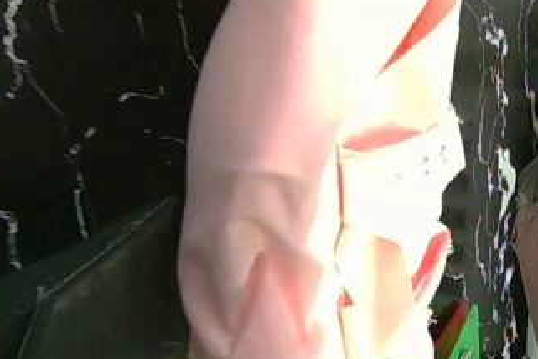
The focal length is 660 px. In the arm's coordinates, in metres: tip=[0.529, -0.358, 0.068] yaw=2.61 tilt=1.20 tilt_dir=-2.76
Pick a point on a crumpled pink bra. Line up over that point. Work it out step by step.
Crumpled pink bra: at (325, 61)
Where the gripper would land: (352, 216)
Gap right in the picture ~ -0.029 m
Gap up in the picture ~ 0.033 m
Picture right, in the arm's axes = (cos(yaw), sin(yaw)) = (cos(2.61), sin(2.61)) = (-0.862, 0.507)
Picture up, in the arm's axes = (-sin(yaw), cos(yaw)) = (-0.507, -0.862)
Move = gap right * picture right + gap up * picture up = -0.029 * (-0.862, 0.507) + 0.033 * (-0.507, -0.862) = (0.008, -0.043) m
Target = tip + move = (0.529, -0.358) + (0.008, -0.043) = (0.537, -0.401) m
Distance to move = sqrt(0.008**2 + (-0.043)**2) = 0.044 m
Lined up already (within 0.02 m)? 0.044 >= 0.02, so no
